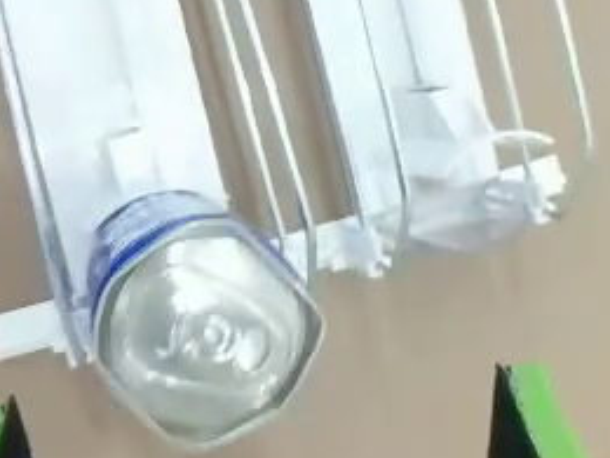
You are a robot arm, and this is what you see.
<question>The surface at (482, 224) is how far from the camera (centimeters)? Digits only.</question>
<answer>34.8</answer>
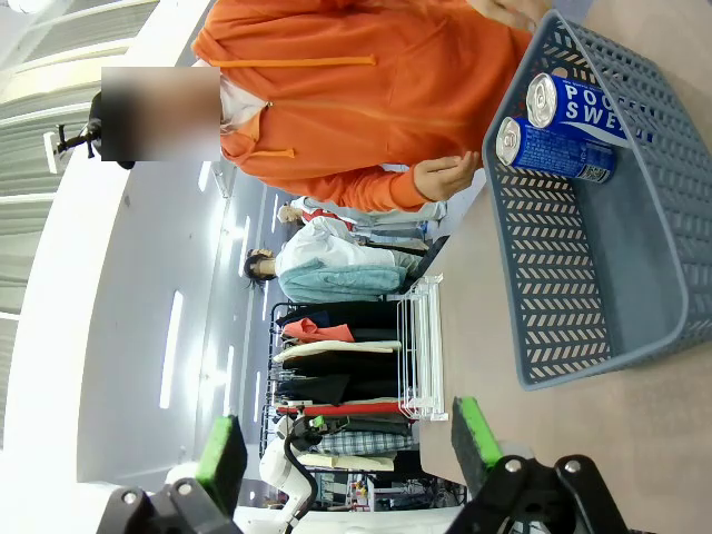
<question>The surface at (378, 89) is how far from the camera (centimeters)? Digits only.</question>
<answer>63.2</answer>
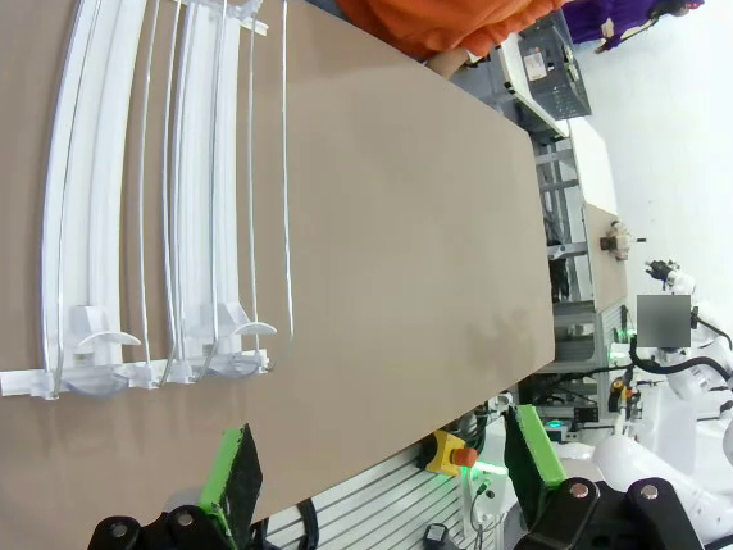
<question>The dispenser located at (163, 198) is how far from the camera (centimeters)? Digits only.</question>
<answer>37.0</answer>
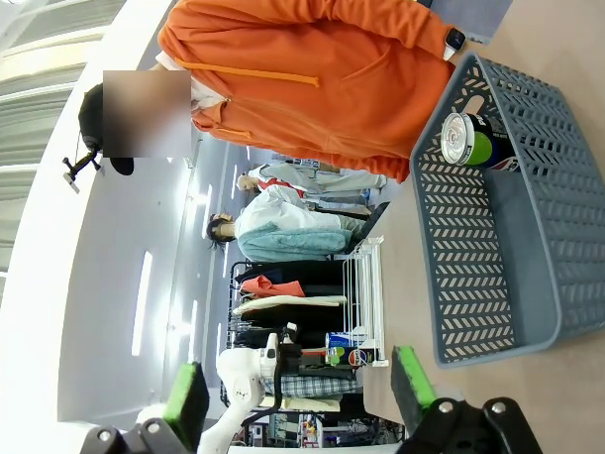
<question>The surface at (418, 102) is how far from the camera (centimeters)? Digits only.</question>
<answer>70.7</answer>
